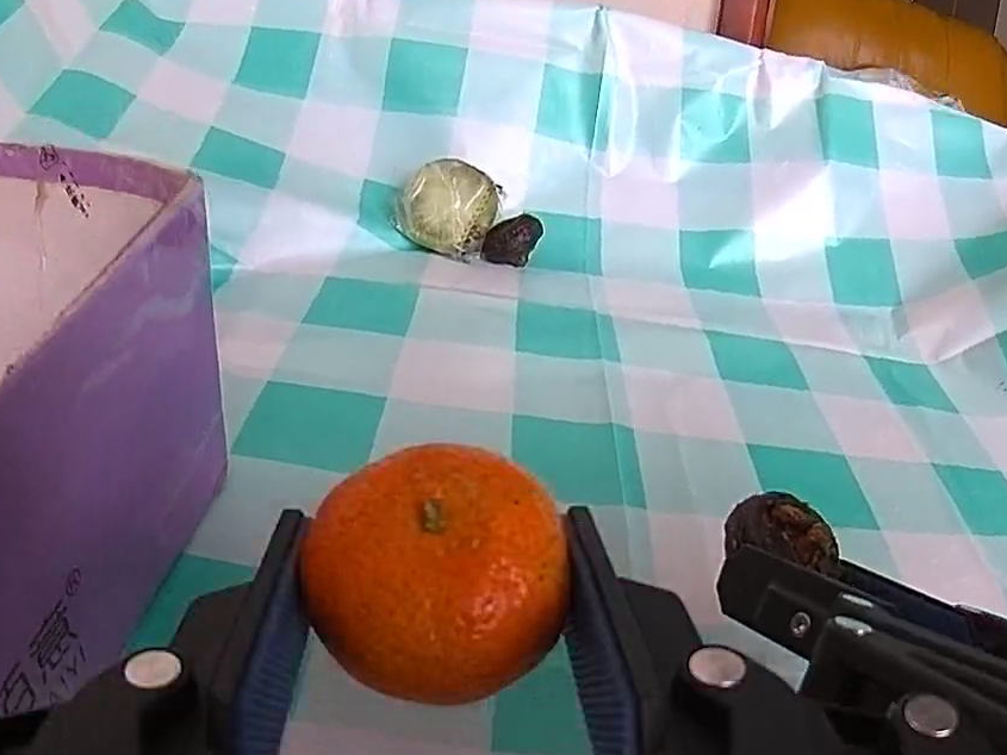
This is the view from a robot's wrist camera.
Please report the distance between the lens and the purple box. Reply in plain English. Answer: Approximately 147 mm.
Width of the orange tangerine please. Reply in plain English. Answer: About 38 mm across.
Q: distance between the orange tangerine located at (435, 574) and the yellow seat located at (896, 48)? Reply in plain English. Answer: They're about 1614 mm apart.
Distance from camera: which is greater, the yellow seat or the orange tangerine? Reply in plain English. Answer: The yellow seat is farther.
